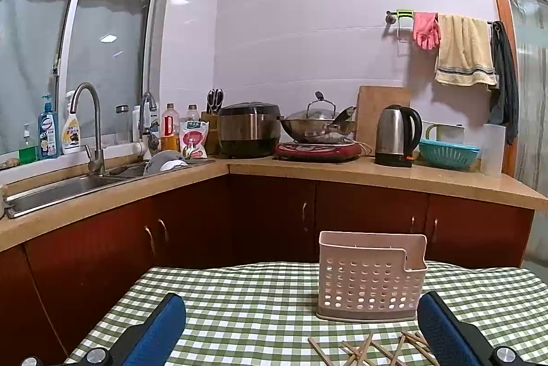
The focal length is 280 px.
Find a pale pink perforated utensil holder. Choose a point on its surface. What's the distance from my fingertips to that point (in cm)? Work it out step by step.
Where the fingertips would meet: pixel (302, 290), depth ~ 13.1 cm
Pale pink perforated utensil holder: pixel (371, 279), depth ~ 43.8 cm
Forward = object depth - fingertip depth = 43.8 - 13.1 = 30.7 cm
Right of the fingertips ~ 11.1 cm
Down from the fingertips ~ 6.5 cm
Total distance = sqrt(forward**2 + right**2 + down**2) = sqrt(30.7**2 + 11.1**2 + 6.5**2) = 33.3 cm
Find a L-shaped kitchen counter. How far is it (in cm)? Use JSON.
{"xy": [393, 178], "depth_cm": 80.3}
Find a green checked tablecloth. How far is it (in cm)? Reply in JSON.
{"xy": [230, 361], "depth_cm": 37.0}
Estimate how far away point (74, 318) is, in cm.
48.6
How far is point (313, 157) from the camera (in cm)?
101.1
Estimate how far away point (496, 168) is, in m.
0.937
